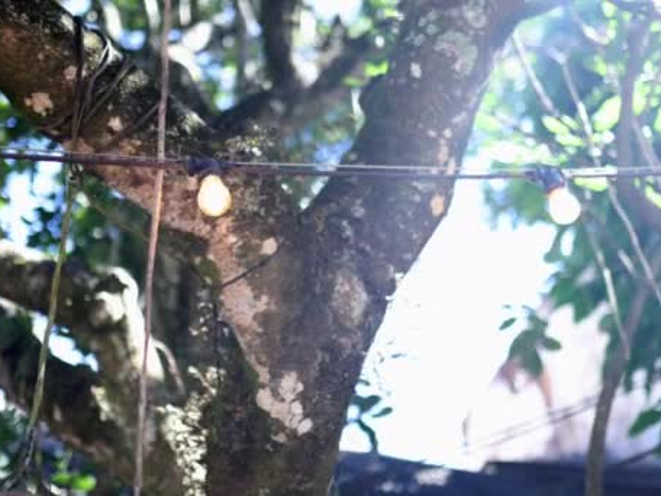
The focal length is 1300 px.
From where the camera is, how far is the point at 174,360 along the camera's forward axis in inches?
156

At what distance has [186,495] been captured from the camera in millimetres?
2984

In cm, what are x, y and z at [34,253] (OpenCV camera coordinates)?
(-83, 1, 365)

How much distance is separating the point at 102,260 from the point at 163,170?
2.18 metres

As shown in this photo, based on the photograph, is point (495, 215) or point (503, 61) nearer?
point (503, 61)

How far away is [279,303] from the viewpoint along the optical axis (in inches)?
109

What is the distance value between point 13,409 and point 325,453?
149 cm

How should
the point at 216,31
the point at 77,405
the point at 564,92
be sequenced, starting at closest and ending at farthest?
1. the point at 77,405
2. the point at 564,92
3. the point at 216,31

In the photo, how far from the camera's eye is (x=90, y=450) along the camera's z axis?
11.6 ft

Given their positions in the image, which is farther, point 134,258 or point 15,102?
point 134,258

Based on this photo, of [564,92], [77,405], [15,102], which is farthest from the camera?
[564,92]

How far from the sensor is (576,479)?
16.9ft

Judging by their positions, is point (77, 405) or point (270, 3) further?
point (270, 3)

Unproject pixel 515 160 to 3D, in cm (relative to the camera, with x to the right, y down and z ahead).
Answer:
(62, -30, 442)

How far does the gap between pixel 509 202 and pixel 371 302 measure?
3.24 metres

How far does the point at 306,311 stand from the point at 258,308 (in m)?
0.10

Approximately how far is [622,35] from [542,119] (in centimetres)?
36

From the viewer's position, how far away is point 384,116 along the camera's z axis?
3116mm

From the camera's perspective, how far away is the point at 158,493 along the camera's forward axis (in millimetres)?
3215

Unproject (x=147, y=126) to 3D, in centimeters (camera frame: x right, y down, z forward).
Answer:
(-39, -26, 275)

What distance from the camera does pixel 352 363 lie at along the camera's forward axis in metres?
2.79

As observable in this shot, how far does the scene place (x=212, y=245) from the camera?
2763 millimetres

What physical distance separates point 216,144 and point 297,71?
7.82 feet
